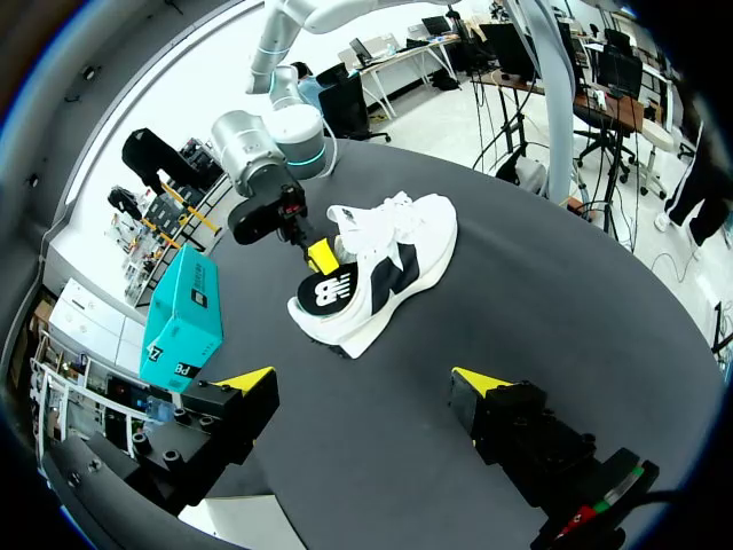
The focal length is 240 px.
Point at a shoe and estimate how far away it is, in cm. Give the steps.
Location: (397, 245)
Opposite edges: (340, 347), (406, 196)
Span in the image = √((406 - 340)² + (347 - 196)²) = 165 px
True span ≈ 23.9 cm
Distance from the camera = focal length × true span / span in the image = 240 × 23.9 / 165 = 34.8 cm
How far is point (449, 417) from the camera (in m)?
0.240
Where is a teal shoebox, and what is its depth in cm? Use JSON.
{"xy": [184, 332], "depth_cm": 45.1}
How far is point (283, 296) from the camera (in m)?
0.494
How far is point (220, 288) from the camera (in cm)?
67.9
